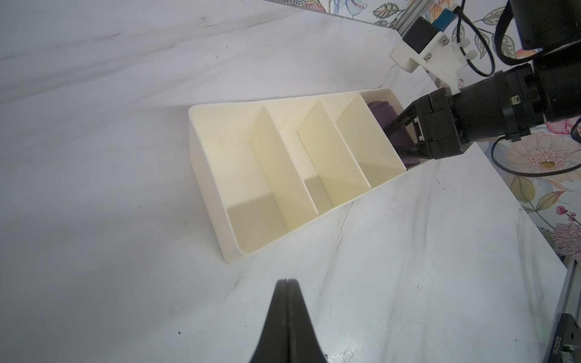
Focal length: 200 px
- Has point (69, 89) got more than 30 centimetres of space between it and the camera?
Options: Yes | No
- No
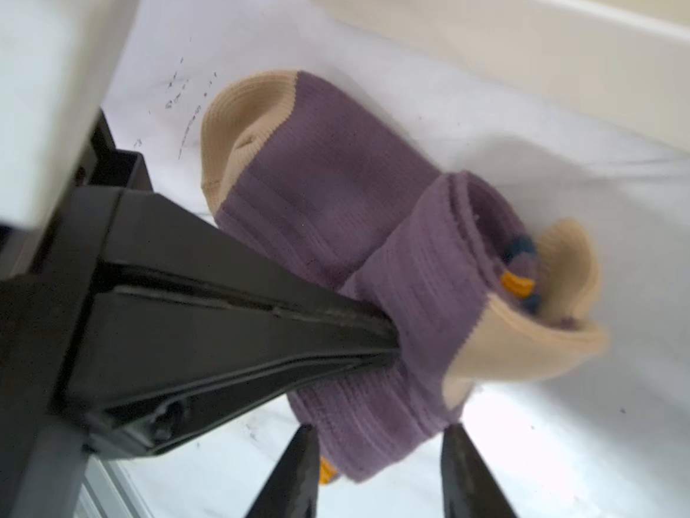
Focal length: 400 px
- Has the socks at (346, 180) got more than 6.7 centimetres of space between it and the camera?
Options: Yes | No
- Yes
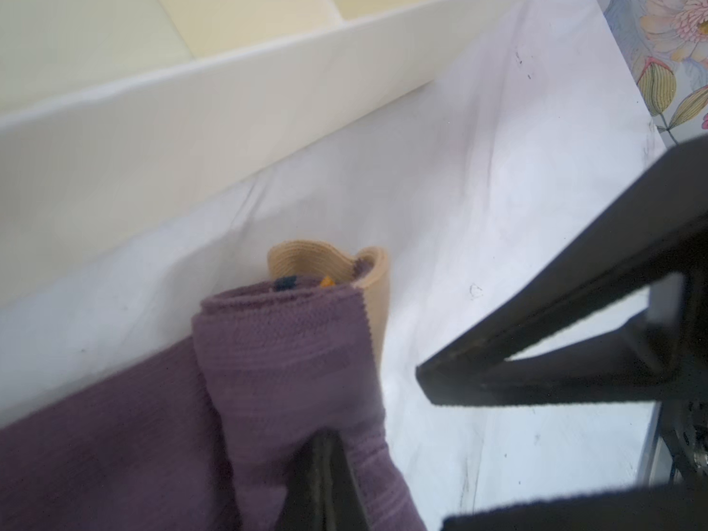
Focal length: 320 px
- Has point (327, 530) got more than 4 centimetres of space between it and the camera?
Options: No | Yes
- Yes
